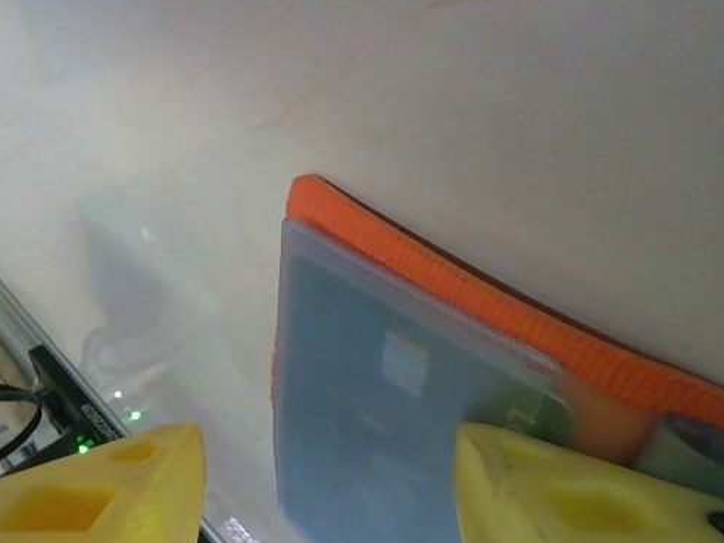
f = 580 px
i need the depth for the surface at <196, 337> 0.182 meters
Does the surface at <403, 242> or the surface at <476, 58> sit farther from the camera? The surface at <403, 242>
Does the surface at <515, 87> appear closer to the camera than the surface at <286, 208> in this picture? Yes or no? Yes
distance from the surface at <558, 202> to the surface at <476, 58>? 0.021 meters
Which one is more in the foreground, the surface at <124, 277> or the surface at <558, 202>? The surface at <558, 202>
